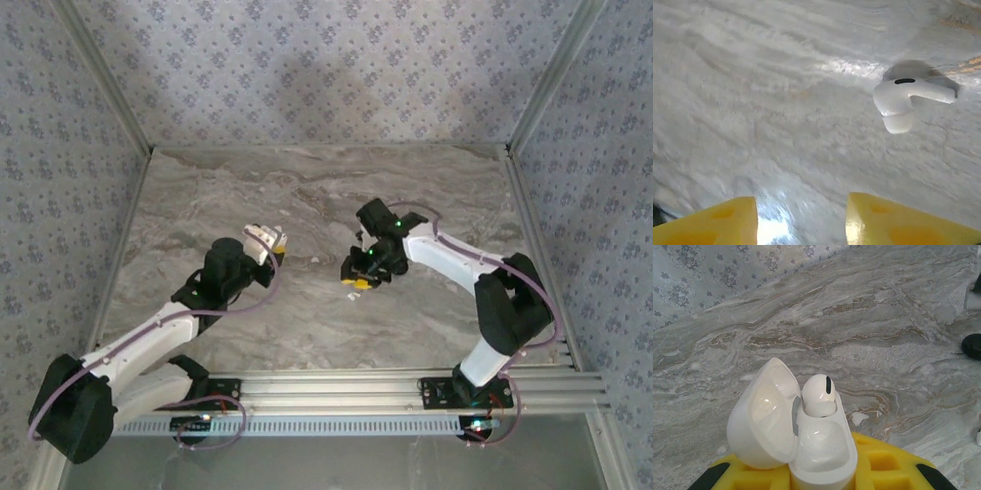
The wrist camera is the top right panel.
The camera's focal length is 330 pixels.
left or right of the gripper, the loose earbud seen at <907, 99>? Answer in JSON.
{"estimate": "right"}
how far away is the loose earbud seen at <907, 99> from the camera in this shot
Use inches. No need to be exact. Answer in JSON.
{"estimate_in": 6}
